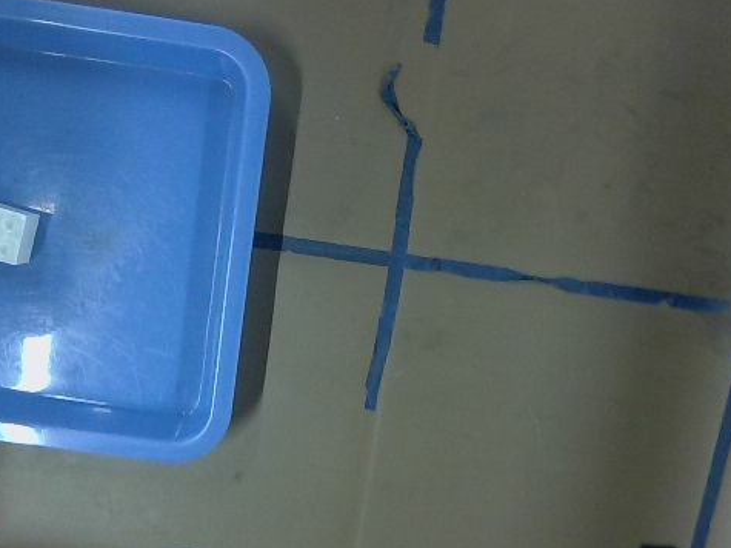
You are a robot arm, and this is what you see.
Input: Find the depth of the spot at 393,51.
A) 445 millimetres B) 819 millimetres
Output: A) 445 millimetres
Input: How far is the spot at 99,279 to the spot at 600,60?
A) 343 millimetres B) 175 millimetres C) 89 millimetres
Output: A) 343 millimetres
Input: How far is the spot at 186,213 from where the picture was taken?
A) 1820 millimetres B) 909 millimetres C) 454 millimetres D) 3645 millimetres
Output: C) 454 millimetres
